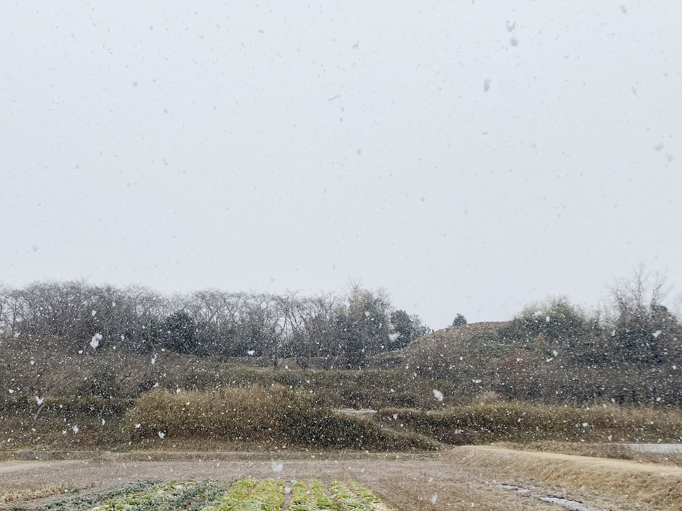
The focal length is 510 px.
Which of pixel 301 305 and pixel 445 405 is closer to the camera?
pixel 445 405

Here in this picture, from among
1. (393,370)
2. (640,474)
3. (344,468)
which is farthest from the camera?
(393,370)

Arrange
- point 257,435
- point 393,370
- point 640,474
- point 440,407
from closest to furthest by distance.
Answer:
point 640,474 < point 257,435 < point 440,407 < point 393,370

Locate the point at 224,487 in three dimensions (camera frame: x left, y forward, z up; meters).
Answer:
(4.11, 18.09, -8.10)

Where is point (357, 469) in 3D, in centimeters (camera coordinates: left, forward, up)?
(-73, 2495, -1014)

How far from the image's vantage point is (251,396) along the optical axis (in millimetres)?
35761

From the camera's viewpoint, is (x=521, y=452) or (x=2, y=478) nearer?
(x=2, y=478)

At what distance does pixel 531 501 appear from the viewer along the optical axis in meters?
15.3

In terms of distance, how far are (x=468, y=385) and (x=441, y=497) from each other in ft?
107

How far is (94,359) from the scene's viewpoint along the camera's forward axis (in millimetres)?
46941

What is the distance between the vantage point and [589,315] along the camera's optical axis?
6130 centimetres

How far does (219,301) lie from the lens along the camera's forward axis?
209 feet

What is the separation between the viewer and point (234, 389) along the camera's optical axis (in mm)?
36429

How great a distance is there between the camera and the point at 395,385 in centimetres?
4602

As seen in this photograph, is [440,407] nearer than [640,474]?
No

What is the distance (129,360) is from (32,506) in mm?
37553

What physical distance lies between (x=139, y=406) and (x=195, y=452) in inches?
241

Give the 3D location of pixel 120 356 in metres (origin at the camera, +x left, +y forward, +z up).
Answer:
(21.42, 48.95, -9.90)

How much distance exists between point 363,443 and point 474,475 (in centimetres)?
1199

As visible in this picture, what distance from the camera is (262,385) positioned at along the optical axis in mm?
43096

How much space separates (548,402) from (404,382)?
37.9 feet

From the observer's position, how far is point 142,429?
32697mm

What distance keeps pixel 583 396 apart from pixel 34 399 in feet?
141
